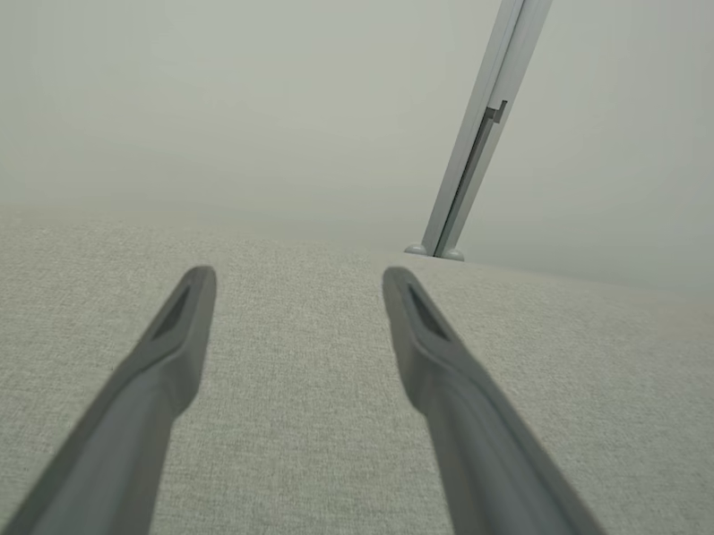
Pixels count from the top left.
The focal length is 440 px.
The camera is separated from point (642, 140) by 72.9 cm.
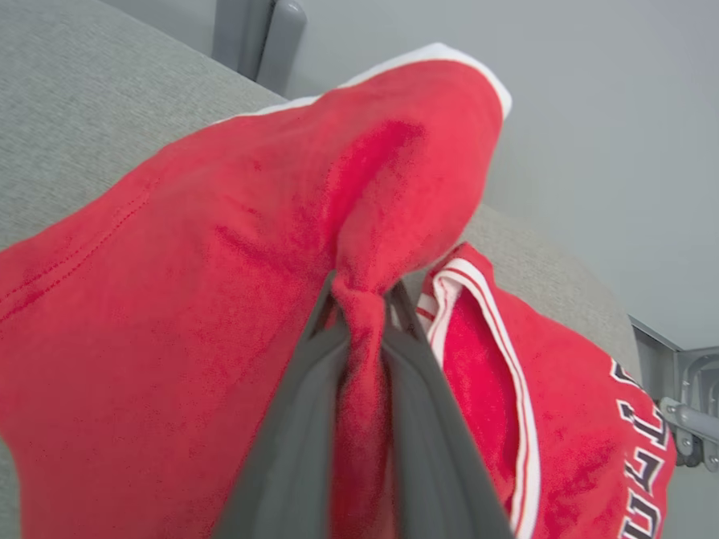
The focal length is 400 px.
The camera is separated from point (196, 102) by 23.5 cm.
